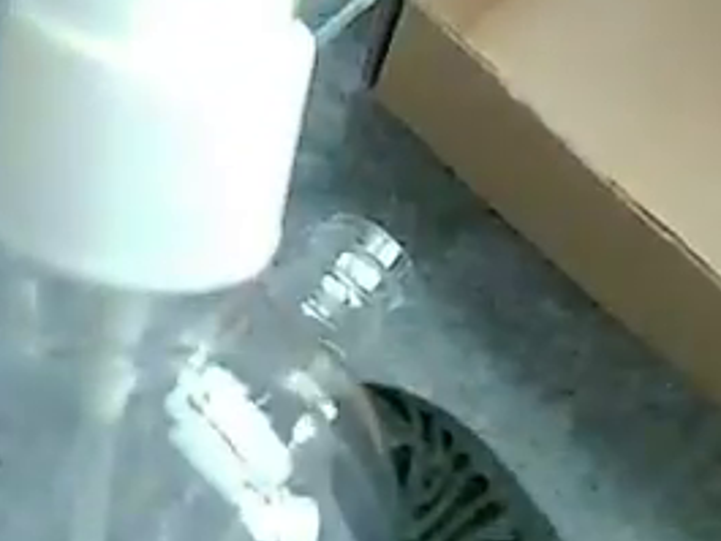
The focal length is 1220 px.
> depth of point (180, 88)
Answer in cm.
8.5 centimetres
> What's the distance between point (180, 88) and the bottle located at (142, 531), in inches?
1.5 inches
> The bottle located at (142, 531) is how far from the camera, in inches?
4.0 inches
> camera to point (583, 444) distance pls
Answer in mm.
229 millimetres
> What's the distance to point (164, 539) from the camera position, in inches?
4.0 inches
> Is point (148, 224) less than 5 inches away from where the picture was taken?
yes
